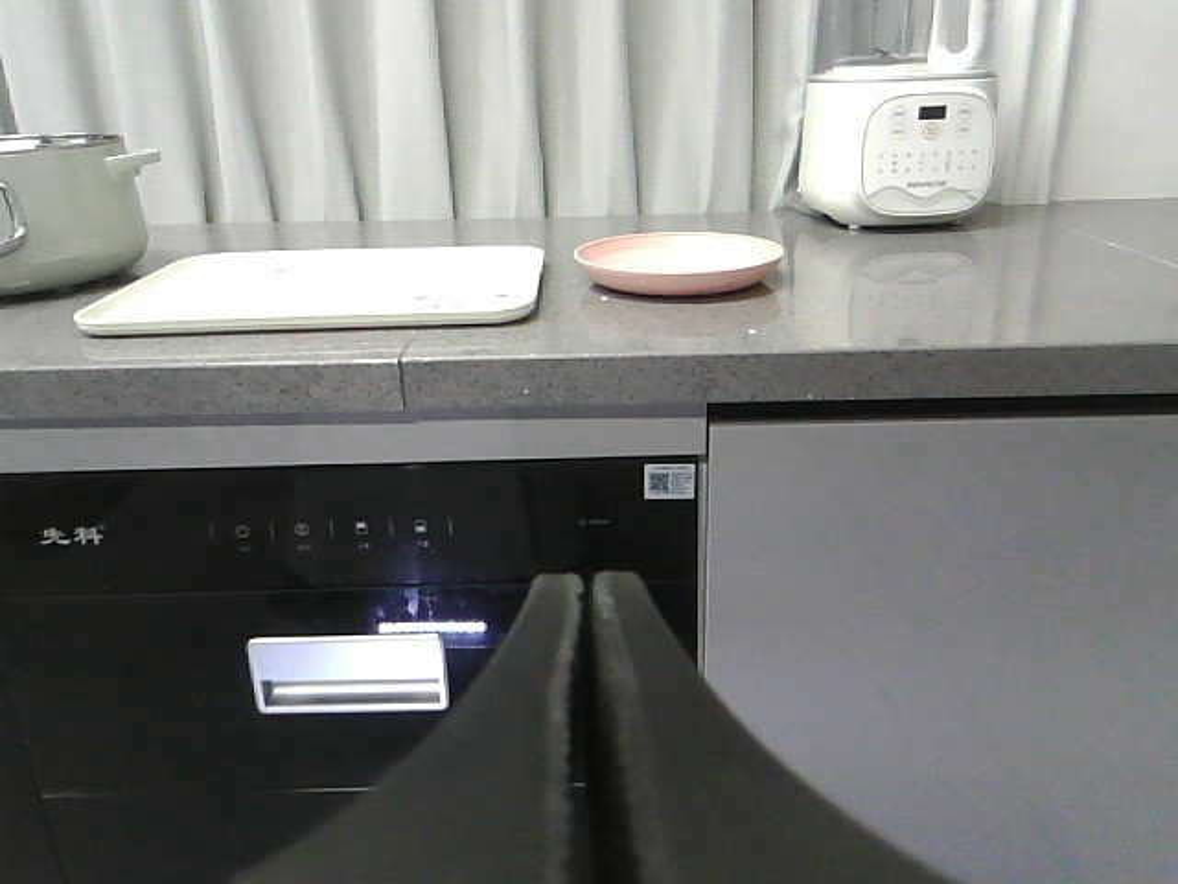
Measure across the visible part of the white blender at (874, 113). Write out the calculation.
Physical size: about 21.4 cm
Edge pixels: (805, 113), (994, 113)
Size in the image = 994 - 805 = 189 px
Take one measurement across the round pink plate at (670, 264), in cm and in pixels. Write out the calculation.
Physical size: about 17.3 cm
Edge pixels: (580, 264), (775, 264)
Size in the image = 775 - 580 = 195 px
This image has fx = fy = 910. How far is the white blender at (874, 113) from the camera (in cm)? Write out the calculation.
Depth = focal length * physical size / size in the image = 910 * 21.4 / 189 = 103.0 cm
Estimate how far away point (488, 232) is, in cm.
116.2
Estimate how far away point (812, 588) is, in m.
0.747
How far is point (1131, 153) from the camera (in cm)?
123.2
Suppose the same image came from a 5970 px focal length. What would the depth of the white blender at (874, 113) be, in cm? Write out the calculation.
Depth = focal length * physical size / size in the image = 5970 * 21.4 / 189 = 676.0 cm
